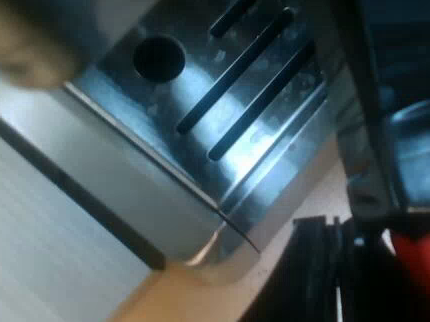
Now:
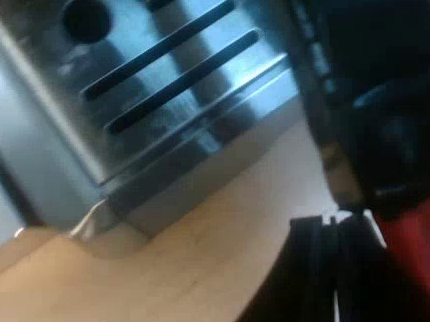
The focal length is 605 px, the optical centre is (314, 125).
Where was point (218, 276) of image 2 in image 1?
hidden
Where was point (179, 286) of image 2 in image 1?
hidden
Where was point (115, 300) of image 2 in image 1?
hidden
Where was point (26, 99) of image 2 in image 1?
[126, 145]
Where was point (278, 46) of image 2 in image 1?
hidden
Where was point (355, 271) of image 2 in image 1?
on the gripper
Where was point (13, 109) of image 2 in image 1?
[116, 157]
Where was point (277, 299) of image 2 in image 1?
on the gripper
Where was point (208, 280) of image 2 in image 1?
hidden
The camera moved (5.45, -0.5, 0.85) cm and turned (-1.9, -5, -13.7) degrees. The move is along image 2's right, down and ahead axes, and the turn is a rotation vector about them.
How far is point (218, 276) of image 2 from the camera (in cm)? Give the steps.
Match in image 1: hidden, so can't triangulate
Depth ≈ 27.0 cm
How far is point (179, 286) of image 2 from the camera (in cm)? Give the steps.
Match in image 1: hidden, so can't triangulate
Depth ≈ 26.7 cm
